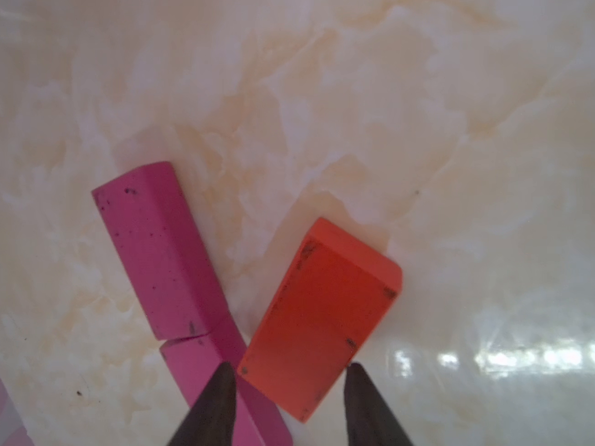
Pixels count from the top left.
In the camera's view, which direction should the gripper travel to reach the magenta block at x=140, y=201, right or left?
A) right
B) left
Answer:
B) left
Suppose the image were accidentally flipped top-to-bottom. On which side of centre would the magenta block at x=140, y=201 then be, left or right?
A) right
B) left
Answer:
B) left
